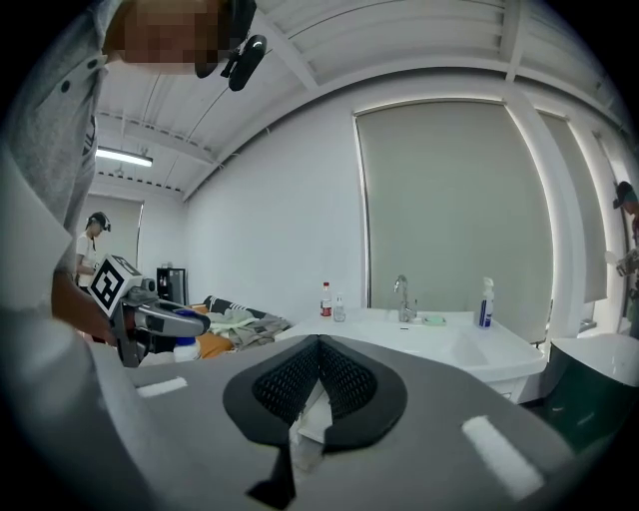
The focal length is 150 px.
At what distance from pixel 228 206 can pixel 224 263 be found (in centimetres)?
76.8

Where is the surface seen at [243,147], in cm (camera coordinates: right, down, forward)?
(-109.8, -159.4, 174.7)

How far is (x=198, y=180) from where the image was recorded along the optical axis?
7.527ft

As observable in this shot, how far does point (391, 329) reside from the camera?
2.187ft

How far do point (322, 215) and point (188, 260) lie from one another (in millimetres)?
3147

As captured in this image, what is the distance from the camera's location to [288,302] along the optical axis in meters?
1.19

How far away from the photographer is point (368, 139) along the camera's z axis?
107.4 centimetres

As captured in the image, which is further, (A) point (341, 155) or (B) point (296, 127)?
(B) point (296, 127)

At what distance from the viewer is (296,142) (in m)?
1.26

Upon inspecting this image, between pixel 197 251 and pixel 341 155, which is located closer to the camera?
pixel 341 155

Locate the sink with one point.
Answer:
(450, 343)

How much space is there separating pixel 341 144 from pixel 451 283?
51.14 inches

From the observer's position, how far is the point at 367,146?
108.0cm

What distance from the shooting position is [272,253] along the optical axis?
1.30 meters

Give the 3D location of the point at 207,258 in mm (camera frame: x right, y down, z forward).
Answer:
(-1730, 17, 2013)

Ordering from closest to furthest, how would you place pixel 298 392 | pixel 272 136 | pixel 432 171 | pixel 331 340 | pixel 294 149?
pixel 298 392 → pixel 331 340 → pixel 432 171 → pixel 294 149 → pixel 272 136

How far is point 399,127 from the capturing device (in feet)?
3.09

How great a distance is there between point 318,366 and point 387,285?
104.1 centimetres
